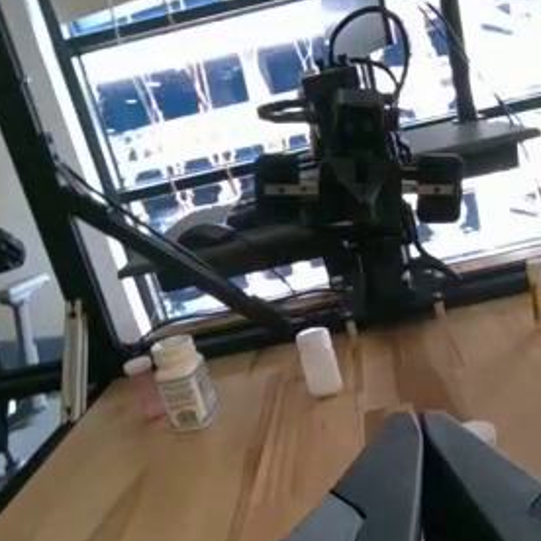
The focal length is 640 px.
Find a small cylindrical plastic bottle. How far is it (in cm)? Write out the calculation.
Pixel: (185, 385)
Opposite edges: (169, 337), (199, 428)
Size in the image = sqrt((199 - 169)^2 + (428 - 337)^2) = 96 px
True size: about 9.0 cm
Distance from the camera = focal length * true size / size in the image = 640 * 9.0 / 96 = 60.0 cm
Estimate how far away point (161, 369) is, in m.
0.582
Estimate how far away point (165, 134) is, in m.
3.199
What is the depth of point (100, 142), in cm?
321.7
